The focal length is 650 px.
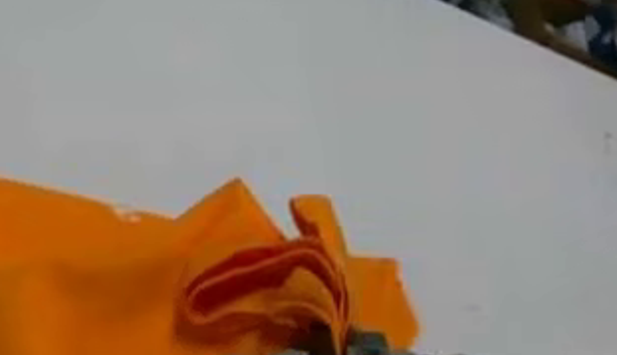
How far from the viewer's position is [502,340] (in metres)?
0.403

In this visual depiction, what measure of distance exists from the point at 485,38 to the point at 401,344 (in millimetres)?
412

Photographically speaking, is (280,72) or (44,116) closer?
(44,116)

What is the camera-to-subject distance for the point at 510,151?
55.2cm

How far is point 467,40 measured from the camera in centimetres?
64.7

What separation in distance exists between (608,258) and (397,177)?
0.197 metres

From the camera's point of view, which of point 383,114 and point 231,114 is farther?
point 383,114

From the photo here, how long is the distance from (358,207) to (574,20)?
2.176 m

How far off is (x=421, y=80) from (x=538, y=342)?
0.240 meters

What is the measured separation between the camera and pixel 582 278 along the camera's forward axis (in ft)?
1.592

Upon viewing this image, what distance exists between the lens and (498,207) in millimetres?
492

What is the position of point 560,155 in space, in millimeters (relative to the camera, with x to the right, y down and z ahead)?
(227, -20, 587)

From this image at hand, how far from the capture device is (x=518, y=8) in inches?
88.13

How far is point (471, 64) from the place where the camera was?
2.027ft

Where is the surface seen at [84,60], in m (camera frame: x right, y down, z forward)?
(-0.133, -0.069, 0.385)

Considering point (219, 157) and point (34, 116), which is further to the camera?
point (219, 157)

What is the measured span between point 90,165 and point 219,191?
0.069 meters

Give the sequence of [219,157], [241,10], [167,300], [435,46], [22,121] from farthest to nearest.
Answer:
[435,46]
[241,10]
[219,157]
[22,121]
[167,300]

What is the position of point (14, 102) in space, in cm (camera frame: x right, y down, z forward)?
(-15.5, -4.0, 34.3)

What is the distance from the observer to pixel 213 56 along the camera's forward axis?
44.5cm

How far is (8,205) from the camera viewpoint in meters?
0.286

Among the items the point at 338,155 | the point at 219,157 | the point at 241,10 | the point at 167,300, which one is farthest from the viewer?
the point at 241,10

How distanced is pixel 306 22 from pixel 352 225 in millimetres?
197
